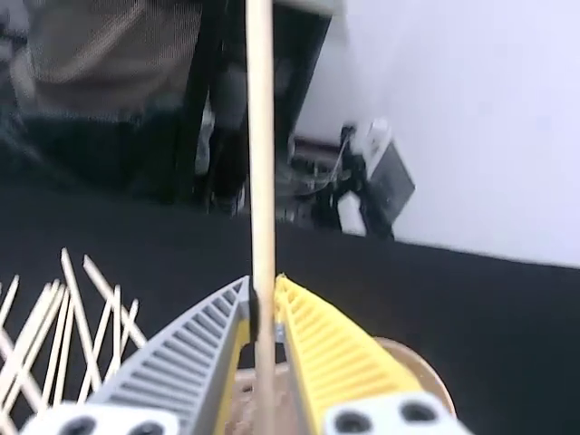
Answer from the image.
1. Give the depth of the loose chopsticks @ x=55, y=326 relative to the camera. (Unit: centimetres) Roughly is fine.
About 39 centimetres
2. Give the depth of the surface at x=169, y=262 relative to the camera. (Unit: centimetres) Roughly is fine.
About 48 centimetres
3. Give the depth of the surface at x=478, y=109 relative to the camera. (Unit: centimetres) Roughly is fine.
About 104 centimetres
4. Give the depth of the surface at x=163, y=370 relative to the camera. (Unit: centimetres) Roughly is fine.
About 9 centimetres
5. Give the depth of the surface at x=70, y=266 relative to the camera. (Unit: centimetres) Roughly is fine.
About 44 centimetres
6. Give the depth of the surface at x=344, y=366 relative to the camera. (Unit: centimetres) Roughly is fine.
About 9 centimetres
